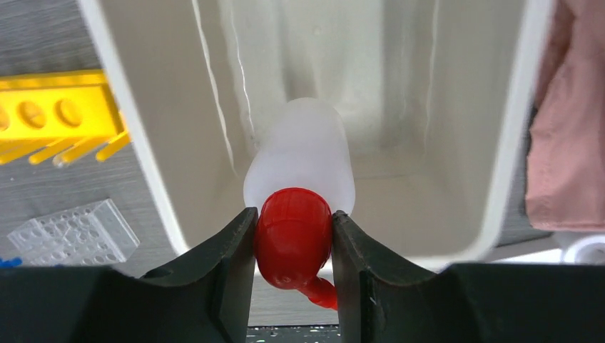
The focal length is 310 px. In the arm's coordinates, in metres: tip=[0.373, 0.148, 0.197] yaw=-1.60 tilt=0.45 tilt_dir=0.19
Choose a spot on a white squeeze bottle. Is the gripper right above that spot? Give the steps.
White squeeze bottle: pixel (295, 218)
Going straight down, the gripper lands at: (292, 212)
Error right in the image ≈ 0.004 m
Error up in the image ≈ 0.012 m
Image right, in the arm's axes = (cos(yaw), sin(yaw)) = (cos(-1.60), sin(-1.60)) = (-0.029, -1.000)
Image up, in the arm's axes = (-sin(yaw), cos(yaw)) = (1.000, -0.029)
Move = error right * image right + error up * image up = 0.004 * (-0.029, -1.000) + 0.012 * (1.000, -0.029) = (0.012, -0.004) m
Goal = tip + move = (0.373, 0.148) + (0.012, -0.004) = (0.385, 0.144) m
Distance to move = sqrt(0.012^2 + (-0.004)^2) = 0.013 m
Lined up (within 0.02 m)? 0.013 < 0.02, so yes
